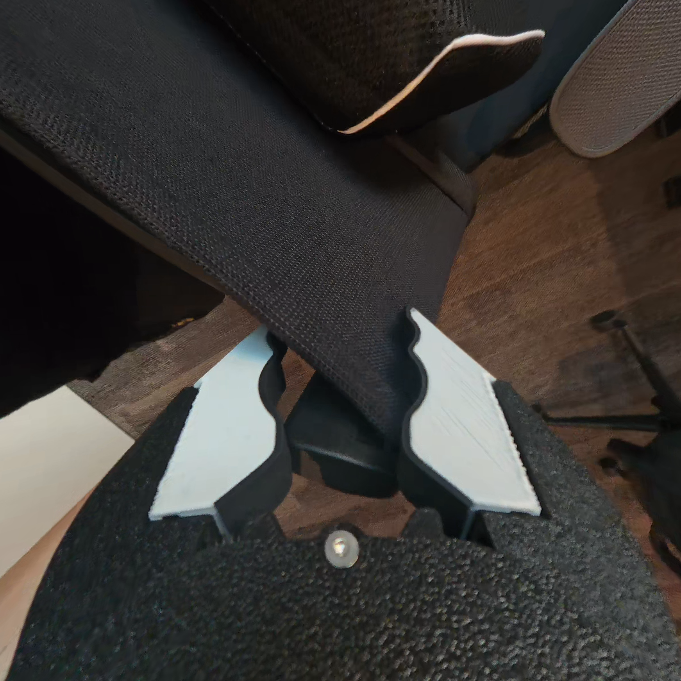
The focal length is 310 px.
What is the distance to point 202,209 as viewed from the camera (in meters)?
0.109

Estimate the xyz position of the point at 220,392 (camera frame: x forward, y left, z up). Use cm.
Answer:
(8.9, 3.4, -1.5)

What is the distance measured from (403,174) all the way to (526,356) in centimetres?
109.9

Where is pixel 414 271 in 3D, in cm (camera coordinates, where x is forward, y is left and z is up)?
(16.8, -3.9, 3.6)

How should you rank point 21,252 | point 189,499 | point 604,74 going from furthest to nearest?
point 604,74, point 21,252, point 189,499

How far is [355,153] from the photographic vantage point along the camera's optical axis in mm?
183

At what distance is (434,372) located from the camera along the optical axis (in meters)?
0.097

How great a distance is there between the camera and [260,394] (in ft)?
0.295

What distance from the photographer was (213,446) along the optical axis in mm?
73

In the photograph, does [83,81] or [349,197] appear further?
[349,197]

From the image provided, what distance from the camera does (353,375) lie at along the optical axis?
11.2cm

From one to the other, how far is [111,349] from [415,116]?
263mm

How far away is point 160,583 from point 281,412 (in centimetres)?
140.5

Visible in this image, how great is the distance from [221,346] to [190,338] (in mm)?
135

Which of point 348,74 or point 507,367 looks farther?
point 507,367

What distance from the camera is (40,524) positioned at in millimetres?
1231

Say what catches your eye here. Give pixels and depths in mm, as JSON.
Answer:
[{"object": "carpeted floor", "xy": [537, 256], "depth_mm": 964}]

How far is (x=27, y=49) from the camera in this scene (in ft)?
0.325
